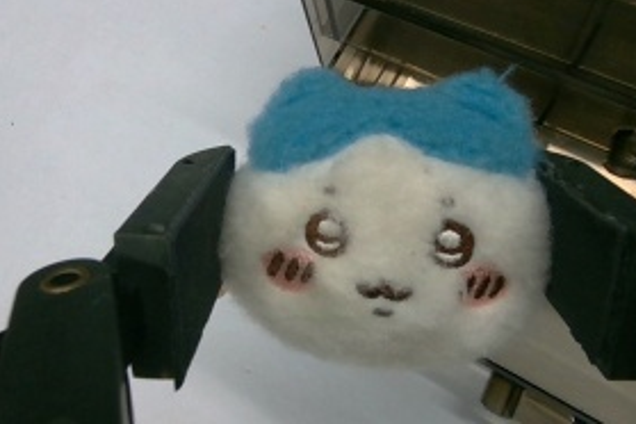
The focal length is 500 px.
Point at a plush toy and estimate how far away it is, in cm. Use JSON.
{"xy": [384, 240], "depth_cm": 6.6}
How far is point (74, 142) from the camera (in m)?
0.22
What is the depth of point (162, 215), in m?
0.07
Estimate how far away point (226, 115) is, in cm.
21.3
